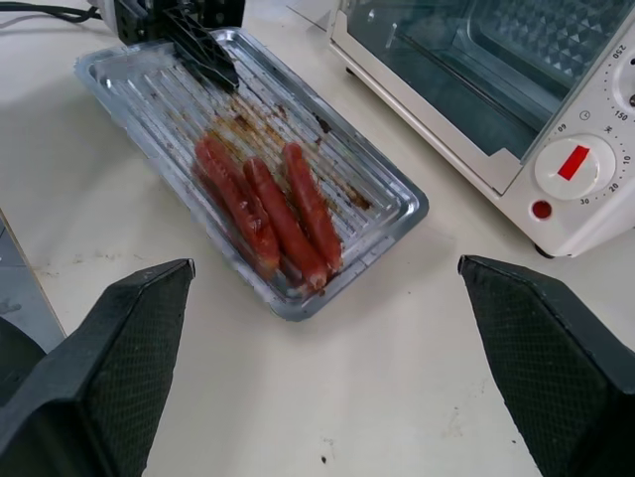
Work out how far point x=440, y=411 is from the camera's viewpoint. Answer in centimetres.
~21.4 cm
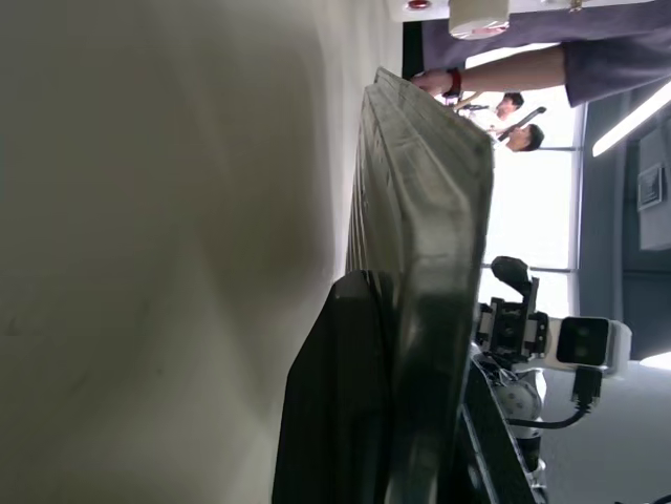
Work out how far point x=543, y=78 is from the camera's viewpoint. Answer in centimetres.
~98.5 cm
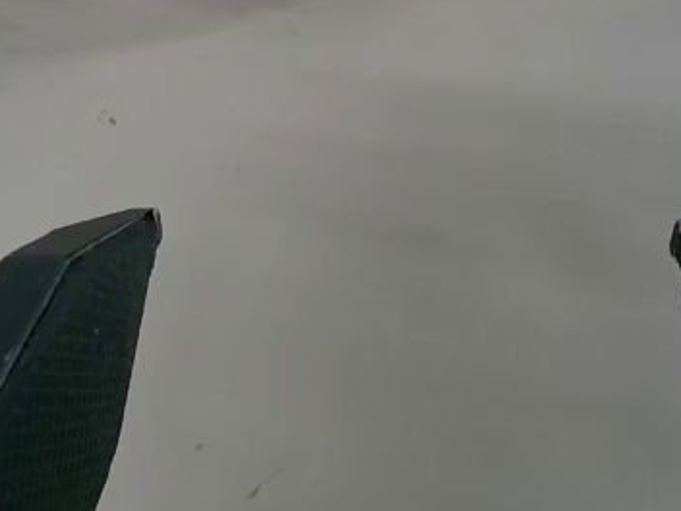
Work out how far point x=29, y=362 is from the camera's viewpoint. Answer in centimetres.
~6.6 cm
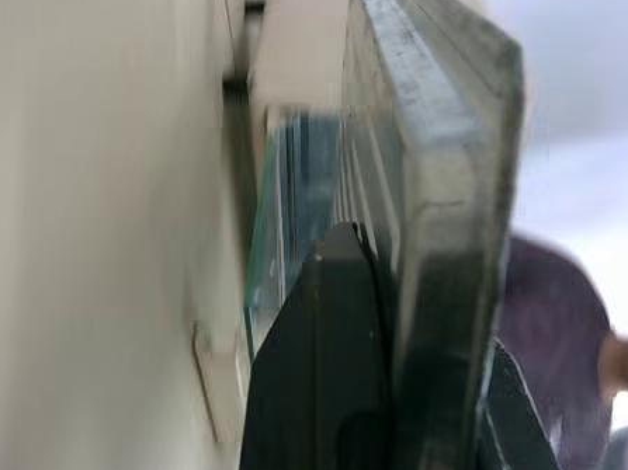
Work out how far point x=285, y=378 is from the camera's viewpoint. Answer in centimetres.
~6.4 cm
